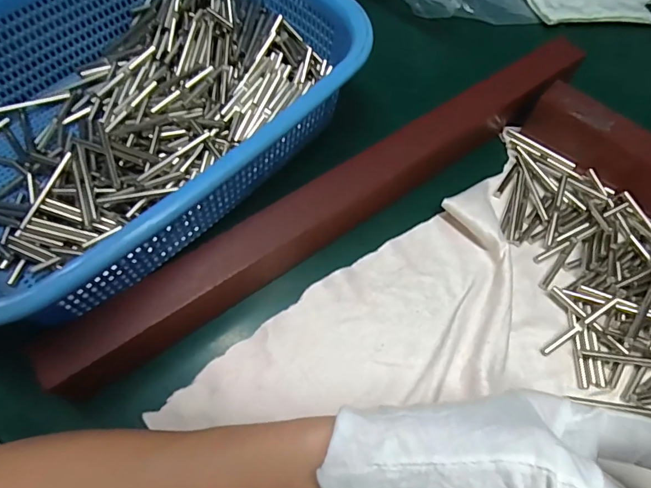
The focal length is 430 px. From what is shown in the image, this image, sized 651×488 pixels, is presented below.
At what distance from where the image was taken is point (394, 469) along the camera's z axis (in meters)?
0.143

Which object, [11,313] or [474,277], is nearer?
[11,313]

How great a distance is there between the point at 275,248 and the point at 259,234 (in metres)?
0.012

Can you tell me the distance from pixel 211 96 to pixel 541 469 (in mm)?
286

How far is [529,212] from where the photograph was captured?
0.967ft

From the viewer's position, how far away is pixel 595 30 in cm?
38.7

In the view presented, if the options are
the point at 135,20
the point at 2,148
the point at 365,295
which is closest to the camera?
the point at 365,295

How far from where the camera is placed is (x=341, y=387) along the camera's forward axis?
0.785 feet

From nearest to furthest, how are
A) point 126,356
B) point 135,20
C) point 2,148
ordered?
1. point 126,356
2. point 2,148
3. point 135,20

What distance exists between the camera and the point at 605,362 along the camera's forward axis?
0.248 m

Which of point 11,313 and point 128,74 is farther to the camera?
point 128,74

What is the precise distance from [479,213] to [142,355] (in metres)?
0.216

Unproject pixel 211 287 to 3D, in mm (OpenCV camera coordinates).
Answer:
(-60, 23, 227)

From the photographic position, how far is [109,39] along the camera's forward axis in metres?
0.333

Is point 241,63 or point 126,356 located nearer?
point 126,356

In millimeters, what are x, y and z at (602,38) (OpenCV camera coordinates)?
(252, -186, 391)

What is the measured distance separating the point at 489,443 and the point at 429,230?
0.552ft

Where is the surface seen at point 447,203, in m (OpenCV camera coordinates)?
(0.079, -0.026, 0.279)

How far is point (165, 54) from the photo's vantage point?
1.049 feet

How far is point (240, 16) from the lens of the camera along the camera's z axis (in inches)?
12.29

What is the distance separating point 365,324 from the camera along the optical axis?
0.257m

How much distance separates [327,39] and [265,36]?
0.147 ft

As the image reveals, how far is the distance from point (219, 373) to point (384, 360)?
0.094 meters
